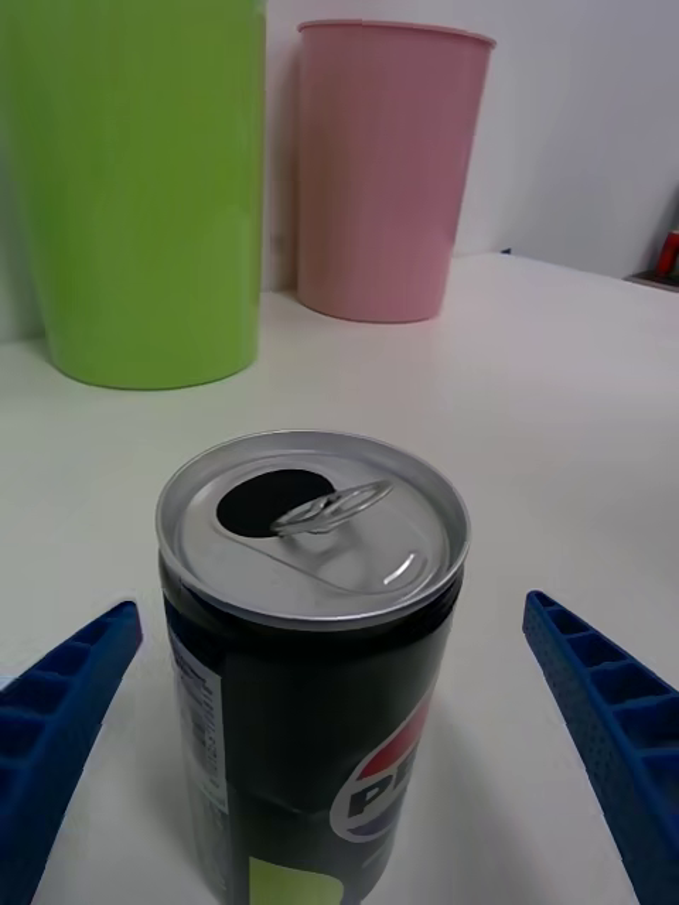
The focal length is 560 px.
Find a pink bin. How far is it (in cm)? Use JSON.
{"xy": [386, 167], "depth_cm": 44.6}
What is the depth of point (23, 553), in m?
0.227
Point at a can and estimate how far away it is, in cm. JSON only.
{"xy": [314, 652], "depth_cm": 7.7}
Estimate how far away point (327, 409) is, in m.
0.358
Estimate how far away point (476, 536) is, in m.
0.255
